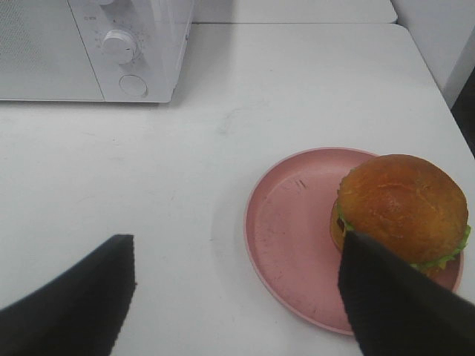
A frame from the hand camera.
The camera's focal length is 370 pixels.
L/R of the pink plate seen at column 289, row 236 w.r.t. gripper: right
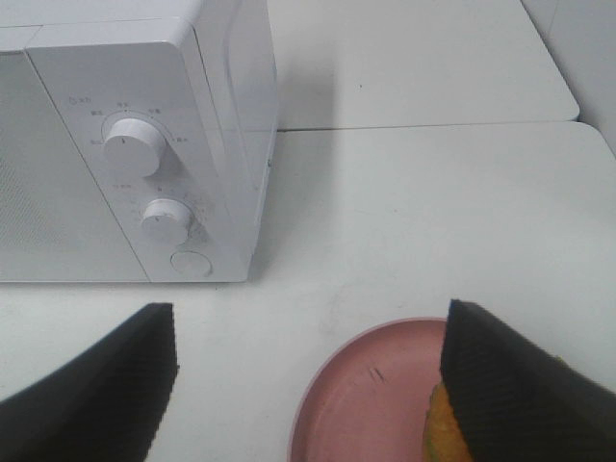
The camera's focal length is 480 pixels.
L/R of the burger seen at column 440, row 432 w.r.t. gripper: right
